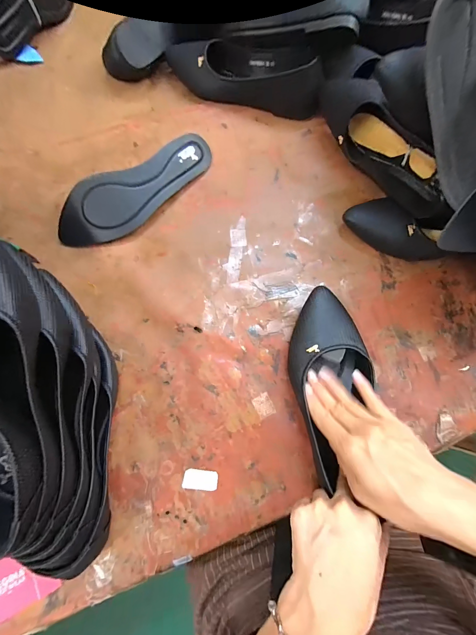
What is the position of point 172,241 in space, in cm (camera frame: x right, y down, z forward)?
(-9.5, -11.0, 40.9)

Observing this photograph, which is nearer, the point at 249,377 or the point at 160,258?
the point at 249,377

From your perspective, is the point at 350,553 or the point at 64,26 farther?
the point at 64,26

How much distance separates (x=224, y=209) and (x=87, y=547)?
1.385 feet

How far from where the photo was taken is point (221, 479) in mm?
336

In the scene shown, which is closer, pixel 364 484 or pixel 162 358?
pixel 364 484

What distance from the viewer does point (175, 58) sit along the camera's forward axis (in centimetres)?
45.9

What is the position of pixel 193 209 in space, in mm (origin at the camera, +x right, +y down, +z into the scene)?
(-65, -159, 418)

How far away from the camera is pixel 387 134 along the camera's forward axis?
396mm

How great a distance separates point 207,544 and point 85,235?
1.362ft

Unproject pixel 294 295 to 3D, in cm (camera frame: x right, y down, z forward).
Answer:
(7.8, -3.0, 39.2)

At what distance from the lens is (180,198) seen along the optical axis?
1.382 feet

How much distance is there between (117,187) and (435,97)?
377mm

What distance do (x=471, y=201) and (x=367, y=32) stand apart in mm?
296

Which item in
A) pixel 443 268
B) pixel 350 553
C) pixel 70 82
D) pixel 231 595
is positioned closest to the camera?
pixel 350 553

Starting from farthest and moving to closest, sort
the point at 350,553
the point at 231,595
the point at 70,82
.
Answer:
the point at 70,82, the point at 231,595, the point at 350,553

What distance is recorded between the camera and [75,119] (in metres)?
0.452

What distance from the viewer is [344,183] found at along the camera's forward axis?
17.26 inches

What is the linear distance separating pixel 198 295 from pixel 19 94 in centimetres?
44.9

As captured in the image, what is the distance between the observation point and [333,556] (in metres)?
0.232

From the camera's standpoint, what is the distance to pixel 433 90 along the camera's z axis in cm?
27.6

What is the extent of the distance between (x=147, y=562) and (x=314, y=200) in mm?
512

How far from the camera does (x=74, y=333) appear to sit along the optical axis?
11.08 inches
